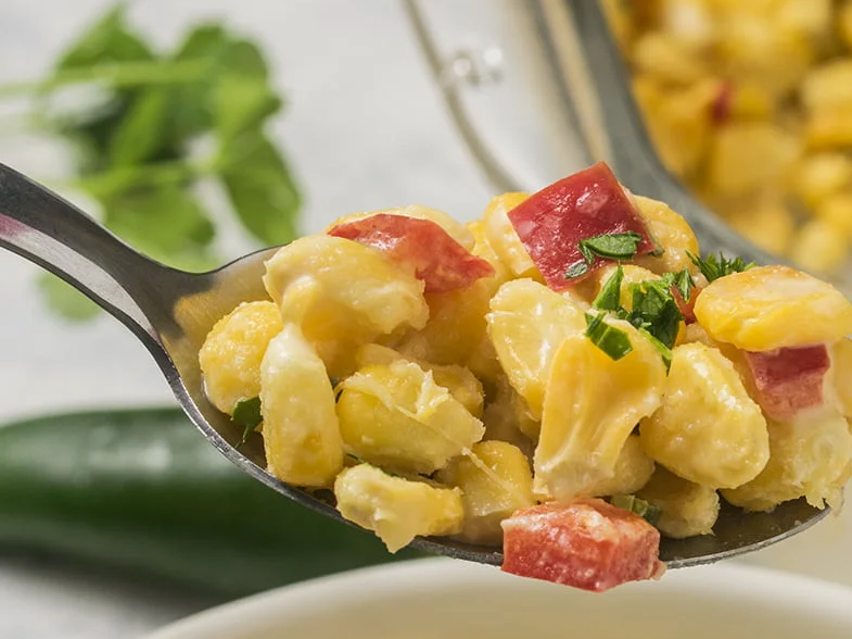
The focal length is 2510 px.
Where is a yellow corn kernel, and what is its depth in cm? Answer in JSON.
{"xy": [594, 411], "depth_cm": 15.8}
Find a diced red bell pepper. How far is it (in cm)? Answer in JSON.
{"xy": [418, 249], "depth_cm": 16.3}
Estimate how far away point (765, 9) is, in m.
0.290
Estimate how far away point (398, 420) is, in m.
0.159
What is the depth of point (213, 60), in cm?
28.9
